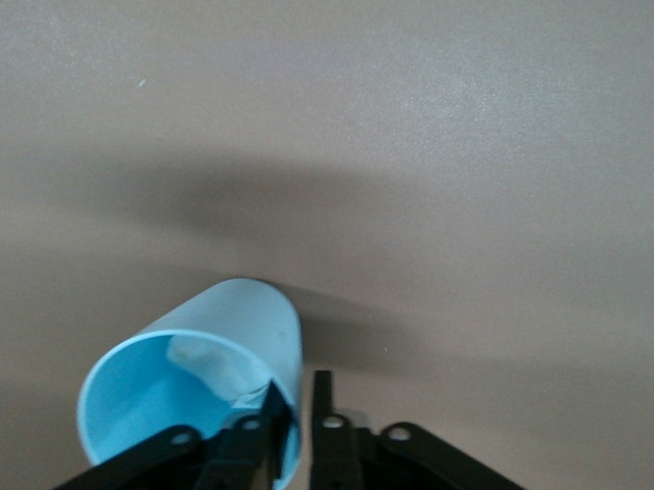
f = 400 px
camera range to the point at (596, 23):
16 centimeters
closer to camera (the point at (226, 334) vs the point at (282, 229)):
the point at (226, 334)
greater camera distance (the point at (388, 47), the point at (86, 444)):
the point at (388, 47)
viewer distance to the point at (278, 114):
18 centimeters
depth to the point at (522, 227):
19 centimeters
the point at (282, 229) to the point at (86, 444) straight line:
12 centimeters
